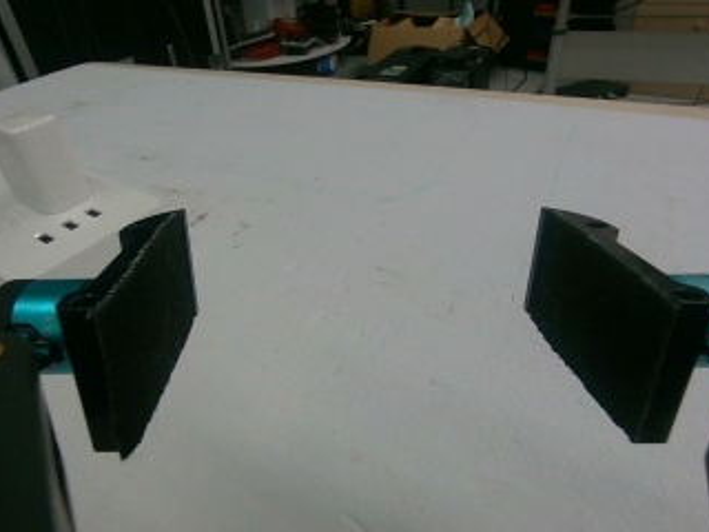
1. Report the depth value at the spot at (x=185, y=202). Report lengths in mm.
About 317 millimeters.
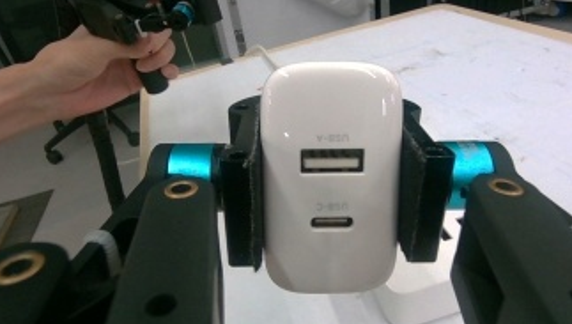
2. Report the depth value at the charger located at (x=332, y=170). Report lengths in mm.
About 91 millimeters.
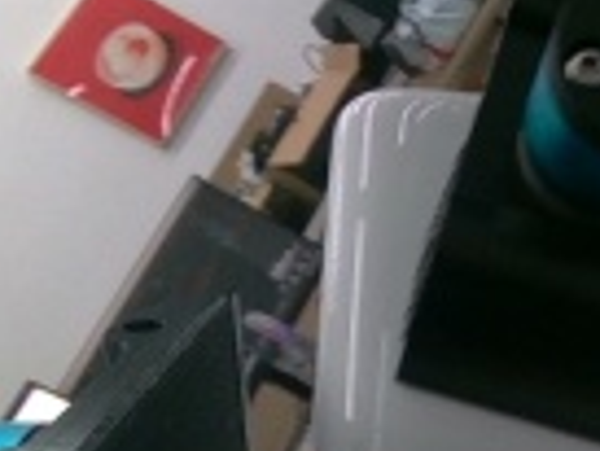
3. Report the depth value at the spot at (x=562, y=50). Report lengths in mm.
About 67 millimeters.
